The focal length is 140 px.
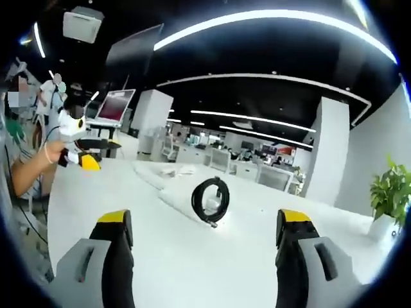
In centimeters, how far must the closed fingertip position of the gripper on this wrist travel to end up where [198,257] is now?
15.2

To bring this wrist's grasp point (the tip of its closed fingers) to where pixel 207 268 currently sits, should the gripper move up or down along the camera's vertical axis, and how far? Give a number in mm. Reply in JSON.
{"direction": "down", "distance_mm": 140}

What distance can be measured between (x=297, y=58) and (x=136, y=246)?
2.80 metres

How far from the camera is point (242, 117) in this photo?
4618 millimetres

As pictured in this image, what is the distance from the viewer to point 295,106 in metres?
3.06

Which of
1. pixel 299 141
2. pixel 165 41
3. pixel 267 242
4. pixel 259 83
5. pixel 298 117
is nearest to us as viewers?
pixel 267 242

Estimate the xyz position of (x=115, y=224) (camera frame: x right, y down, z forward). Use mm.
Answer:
(-66, 53, 75)

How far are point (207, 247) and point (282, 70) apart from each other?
298.5 centimetres

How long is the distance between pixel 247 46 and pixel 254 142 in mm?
3426

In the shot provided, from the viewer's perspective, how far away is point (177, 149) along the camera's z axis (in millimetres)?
3580

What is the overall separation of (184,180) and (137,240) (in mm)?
472

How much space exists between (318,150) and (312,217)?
2365mm

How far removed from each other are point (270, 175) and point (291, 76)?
6.706ft

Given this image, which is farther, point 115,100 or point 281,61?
point 281,61

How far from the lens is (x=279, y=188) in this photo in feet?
4.82

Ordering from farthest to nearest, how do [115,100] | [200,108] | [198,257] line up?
[200,108] > [115,100] > [198,257]

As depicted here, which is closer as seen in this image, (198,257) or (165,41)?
(198,257)

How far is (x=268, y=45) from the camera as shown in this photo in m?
1.56

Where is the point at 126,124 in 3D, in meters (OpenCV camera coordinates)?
(-3.097, -1.162, 4.699)

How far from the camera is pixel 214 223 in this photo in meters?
0.24

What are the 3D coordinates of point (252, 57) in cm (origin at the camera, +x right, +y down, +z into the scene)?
(93.2, -186.4, 203.7)

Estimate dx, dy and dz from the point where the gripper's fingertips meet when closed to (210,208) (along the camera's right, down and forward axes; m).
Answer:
(0.002, 0.070, 0.165)

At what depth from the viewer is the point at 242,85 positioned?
10.519 ft

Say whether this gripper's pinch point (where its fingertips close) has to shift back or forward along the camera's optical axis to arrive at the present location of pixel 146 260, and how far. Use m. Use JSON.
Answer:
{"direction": "forward", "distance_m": 0.023}

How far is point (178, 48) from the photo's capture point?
2.32 m

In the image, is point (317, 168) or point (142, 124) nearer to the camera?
point (317, 168)

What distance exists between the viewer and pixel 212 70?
9.546 ft
